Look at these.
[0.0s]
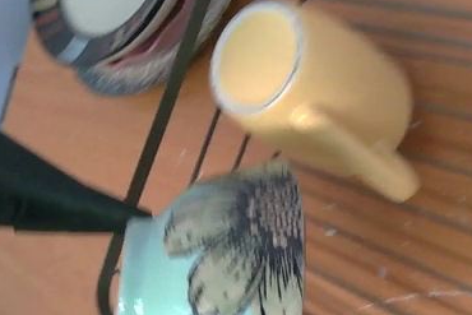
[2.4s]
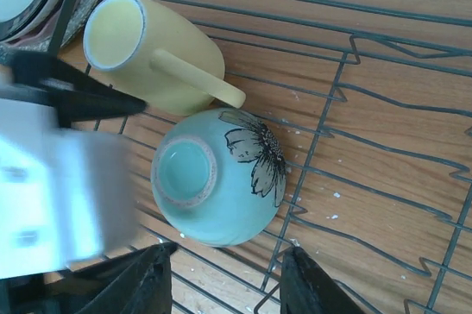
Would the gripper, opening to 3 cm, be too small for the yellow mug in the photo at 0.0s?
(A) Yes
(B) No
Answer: (A) Yes
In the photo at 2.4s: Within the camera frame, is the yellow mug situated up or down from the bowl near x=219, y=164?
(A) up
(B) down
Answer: (A) up
